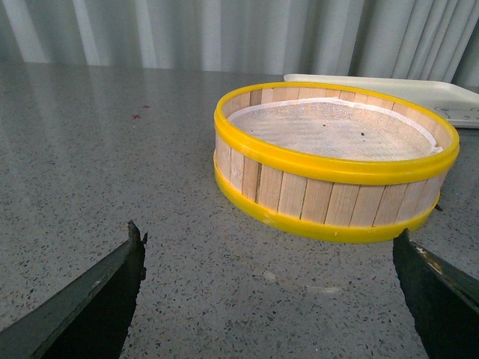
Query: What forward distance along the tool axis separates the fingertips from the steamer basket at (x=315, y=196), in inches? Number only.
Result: 3.8
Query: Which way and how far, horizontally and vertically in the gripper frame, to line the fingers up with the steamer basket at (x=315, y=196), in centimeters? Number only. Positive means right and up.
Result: [4.4, -4.1]
